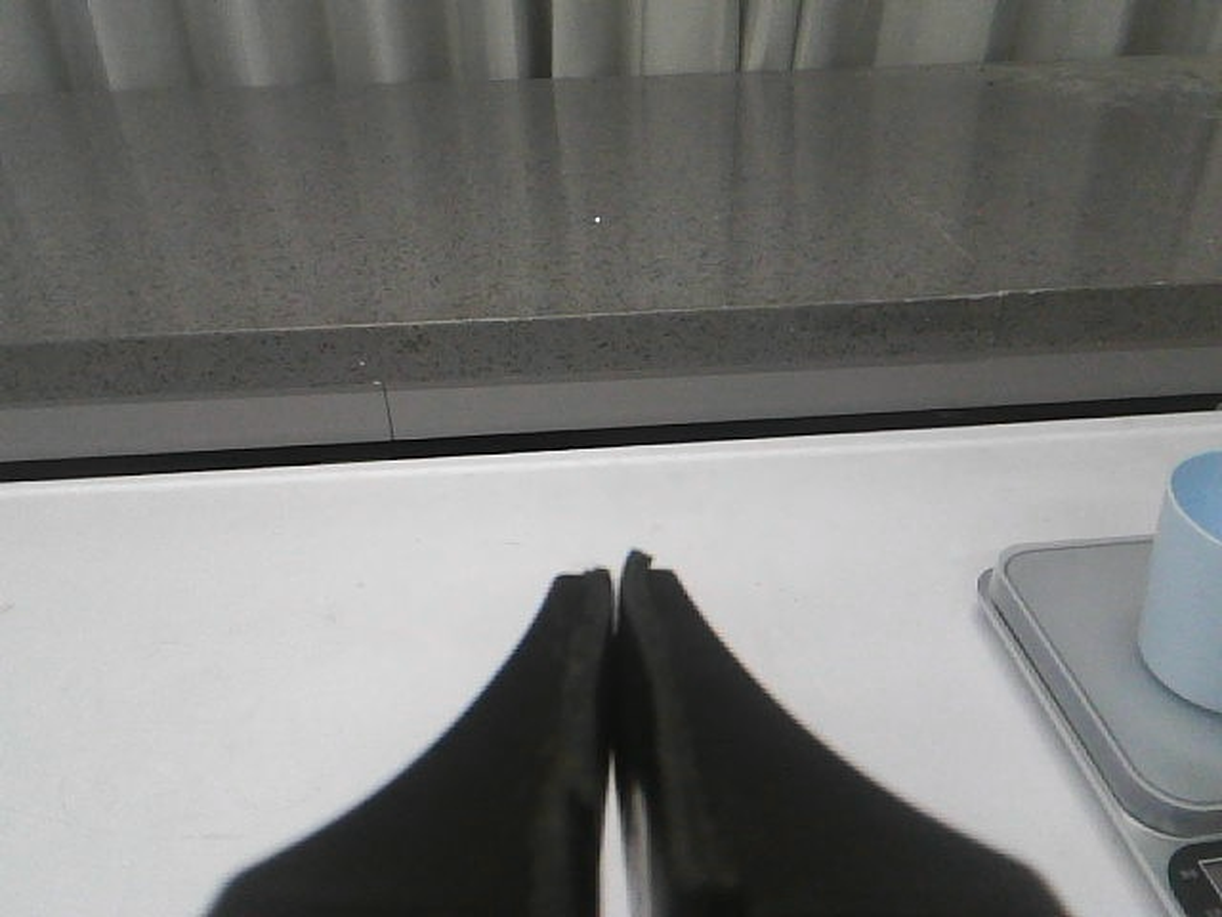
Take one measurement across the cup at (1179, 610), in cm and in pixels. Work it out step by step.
True size ≈ 9.2 cm
Opposite edges: (1179, 463), (1179, 694)
Size in the image = 694 - 463 = 231 px
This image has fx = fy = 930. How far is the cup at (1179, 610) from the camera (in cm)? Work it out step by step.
Distance = focal length × true size / size in the image = 930 × 9.2 / 231 = 37.0 cm
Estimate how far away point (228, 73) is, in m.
1.06
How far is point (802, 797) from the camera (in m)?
0.07
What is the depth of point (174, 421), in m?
0.58
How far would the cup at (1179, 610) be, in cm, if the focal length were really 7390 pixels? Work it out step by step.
Distance = focal length × true size / size in the image = 7390 × 9.2 / 231 = 294.3 cm
